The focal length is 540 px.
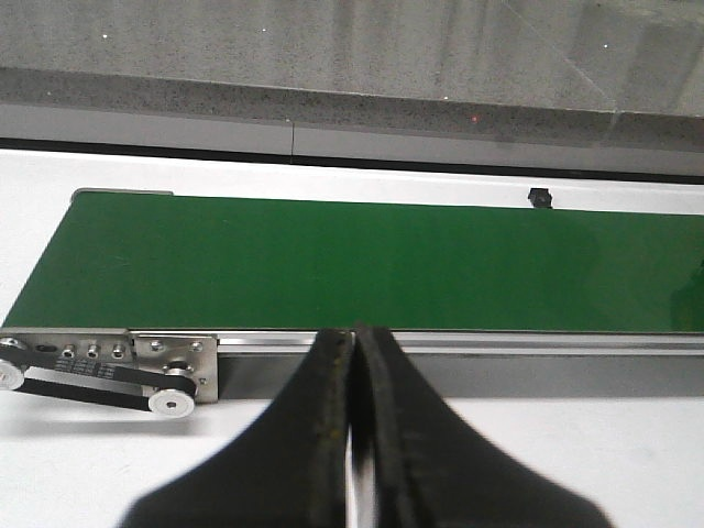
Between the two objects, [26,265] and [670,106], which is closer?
[26,265]

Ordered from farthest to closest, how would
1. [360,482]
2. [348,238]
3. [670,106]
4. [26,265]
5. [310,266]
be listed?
1. [670,106]
2. [26,265]
3. [348,238]
4. [310,266]
5. [360,482]

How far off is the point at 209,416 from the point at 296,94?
1.178 ft

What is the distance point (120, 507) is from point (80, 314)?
11.9 cm

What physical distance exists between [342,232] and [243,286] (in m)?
0.10

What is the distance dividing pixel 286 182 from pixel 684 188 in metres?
0.51

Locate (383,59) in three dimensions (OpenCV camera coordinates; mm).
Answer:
(39, -229, 691)

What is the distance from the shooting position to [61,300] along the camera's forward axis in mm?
353

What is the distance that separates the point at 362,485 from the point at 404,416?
0.087 ft

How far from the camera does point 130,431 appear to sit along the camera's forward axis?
0.36m

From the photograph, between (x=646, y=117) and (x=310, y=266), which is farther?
(x=646, y=117)

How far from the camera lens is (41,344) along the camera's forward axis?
331mm

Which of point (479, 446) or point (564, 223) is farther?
point (564, 223)

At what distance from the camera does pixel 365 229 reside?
44.7 centimetres

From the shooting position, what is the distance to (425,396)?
0.09 metres

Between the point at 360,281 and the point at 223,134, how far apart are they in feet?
1.05

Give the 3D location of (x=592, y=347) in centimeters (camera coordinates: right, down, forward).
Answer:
(16.8, 7.6, 38.2)

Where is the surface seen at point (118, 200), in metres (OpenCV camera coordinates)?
(-0.191, -0.032, 0.442)

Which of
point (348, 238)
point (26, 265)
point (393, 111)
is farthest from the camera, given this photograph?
point (393, 111)

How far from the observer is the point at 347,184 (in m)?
0.63

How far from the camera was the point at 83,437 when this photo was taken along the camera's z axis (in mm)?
353

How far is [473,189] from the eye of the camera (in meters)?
0.65

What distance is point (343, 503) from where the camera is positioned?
67mm
